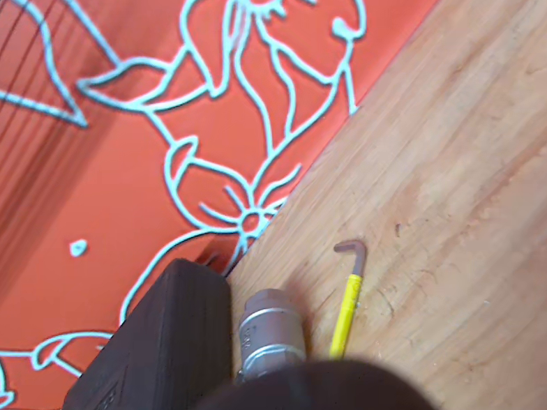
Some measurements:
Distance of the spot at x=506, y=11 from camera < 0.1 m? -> No
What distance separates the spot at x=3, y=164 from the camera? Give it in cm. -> Around 46.6 cm.
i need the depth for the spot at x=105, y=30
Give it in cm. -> It's roughly 41.8 cm from the lens.
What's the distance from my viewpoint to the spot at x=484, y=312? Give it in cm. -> Close to 23.0 cm.
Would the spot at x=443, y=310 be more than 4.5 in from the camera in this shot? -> Yes
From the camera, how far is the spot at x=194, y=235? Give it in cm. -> Depth: 52.8 cm.
